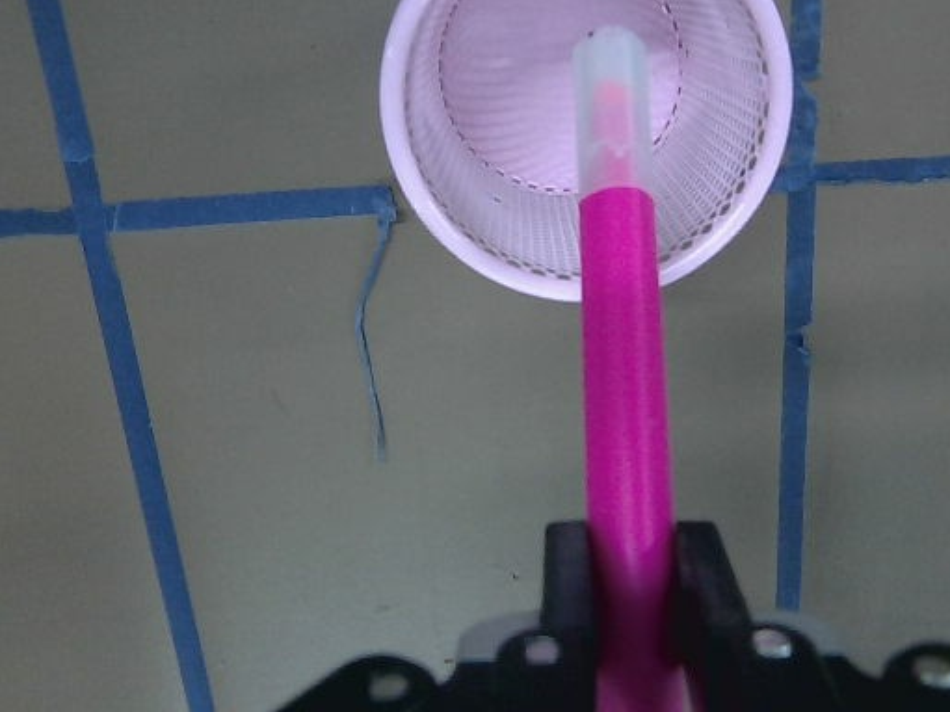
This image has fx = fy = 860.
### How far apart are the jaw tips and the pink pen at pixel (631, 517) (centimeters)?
2.0 centimeters away.

